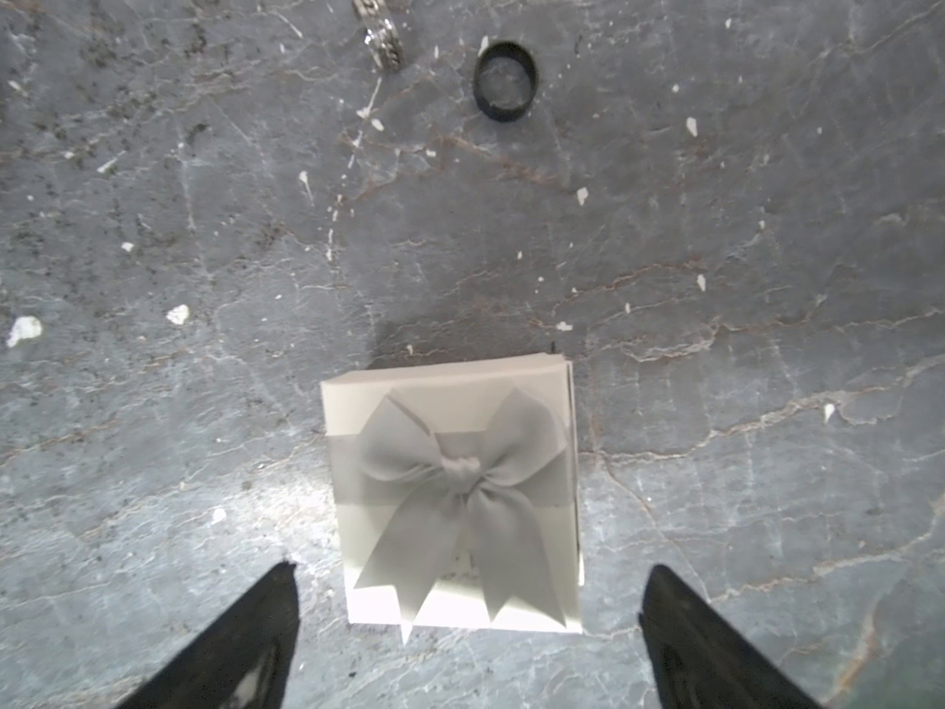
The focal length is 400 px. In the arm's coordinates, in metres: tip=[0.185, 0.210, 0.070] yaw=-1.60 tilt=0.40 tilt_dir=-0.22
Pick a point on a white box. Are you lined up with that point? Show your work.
White box: at (453, 490)
Where the gripper would land: (477, 551)
Offset right in the image ≈ -0.006 m
Offset up in the image ≈ 0.015 m
Image right, in the arm's axes = (cos(yaw), sin(yaw)) = (cos(-1.60), sin(-1.60)) = (-0.029, -1.000)
Image up, in the arm's axes = (-sin(yaw), cos(yaw)) = (1.000, -0.029)
Move = offset right * image right + offset up * image up = -0.006 * (-0.029, -1.000) + 0.015 * (1.000, -0.029) = (0.015, 0.006) m
Goal = tip + move = (0.185, 0.210) + (0.015, 0.006) = (0.200, 0.216) m
Distance to move = sqrt(0.015^2 + 0.006^2) = 0.016 m
Lined up (within 0.02 m)? 0.016 < 0.02, so yes
